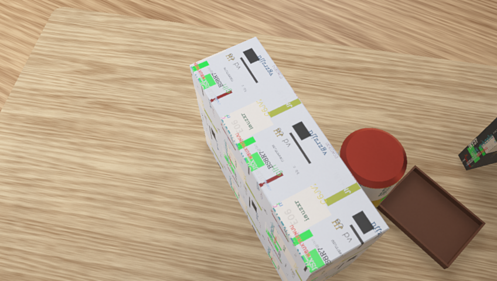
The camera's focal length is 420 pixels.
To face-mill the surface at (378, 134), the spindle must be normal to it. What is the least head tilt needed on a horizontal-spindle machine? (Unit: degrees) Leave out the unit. 90
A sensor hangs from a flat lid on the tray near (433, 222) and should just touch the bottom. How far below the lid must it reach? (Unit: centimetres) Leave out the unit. 0.8
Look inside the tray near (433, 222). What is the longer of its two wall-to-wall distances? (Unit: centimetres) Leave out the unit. 8.5
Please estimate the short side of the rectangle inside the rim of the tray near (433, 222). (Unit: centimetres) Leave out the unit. 6.0
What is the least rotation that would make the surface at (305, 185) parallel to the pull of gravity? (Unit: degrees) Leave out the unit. 90
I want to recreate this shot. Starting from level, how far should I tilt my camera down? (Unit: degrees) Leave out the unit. 63
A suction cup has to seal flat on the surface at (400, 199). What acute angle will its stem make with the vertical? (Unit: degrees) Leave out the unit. 0
